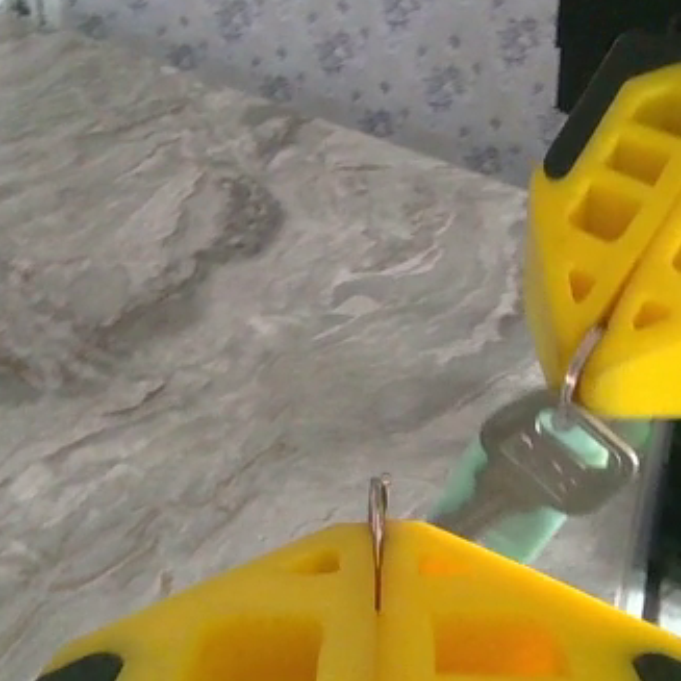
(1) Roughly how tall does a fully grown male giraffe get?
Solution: A fully grown male giraffe usually stands about 5 to 5.5 metres tall.
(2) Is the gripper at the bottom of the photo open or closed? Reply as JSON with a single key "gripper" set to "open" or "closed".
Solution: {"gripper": "closed"}
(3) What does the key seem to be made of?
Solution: It seems to be made of shiny metal.
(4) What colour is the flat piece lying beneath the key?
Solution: Pale mint green
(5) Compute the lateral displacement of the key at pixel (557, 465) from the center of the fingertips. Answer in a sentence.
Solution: I'd say 31 mm right.
